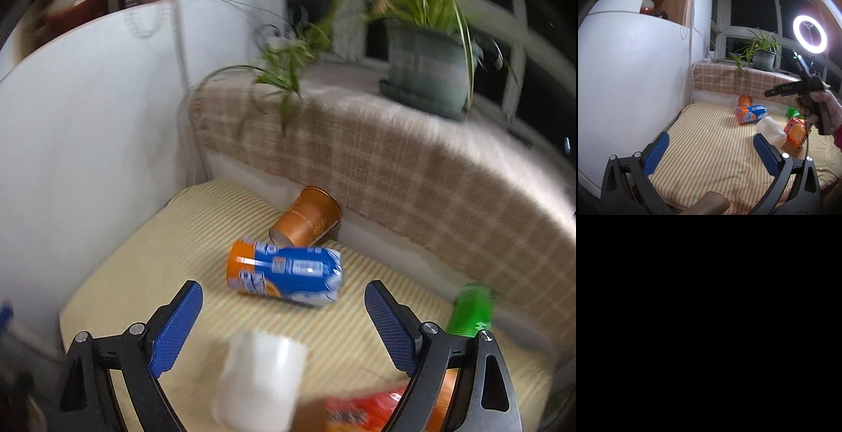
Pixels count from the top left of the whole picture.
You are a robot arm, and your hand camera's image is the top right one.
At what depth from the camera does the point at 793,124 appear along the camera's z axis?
252 millimetres

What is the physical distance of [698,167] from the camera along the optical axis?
0.212 m

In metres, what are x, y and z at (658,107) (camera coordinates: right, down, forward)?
(-0.193, 0.010, 0.344)

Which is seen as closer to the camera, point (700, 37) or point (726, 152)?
point (726, 152)

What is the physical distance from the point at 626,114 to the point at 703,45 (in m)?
0.601

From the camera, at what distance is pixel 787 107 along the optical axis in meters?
0.427

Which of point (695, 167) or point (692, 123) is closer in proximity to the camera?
point (695, 167)

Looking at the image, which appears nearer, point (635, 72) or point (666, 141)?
point (666, 141)

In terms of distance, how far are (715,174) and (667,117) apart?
0.305 m

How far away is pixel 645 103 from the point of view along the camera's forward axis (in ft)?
0.914

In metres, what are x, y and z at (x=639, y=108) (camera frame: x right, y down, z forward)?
(-0.217, 0.012, 0.259)

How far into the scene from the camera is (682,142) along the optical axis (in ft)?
0.945

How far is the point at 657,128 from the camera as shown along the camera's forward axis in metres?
0.350

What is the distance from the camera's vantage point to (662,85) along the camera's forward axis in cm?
34.6

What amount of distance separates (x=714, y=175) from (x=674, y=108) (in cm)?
34.2

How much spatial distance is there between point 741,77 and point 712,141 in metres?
0.316

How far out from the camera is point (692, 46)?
18.47 inches
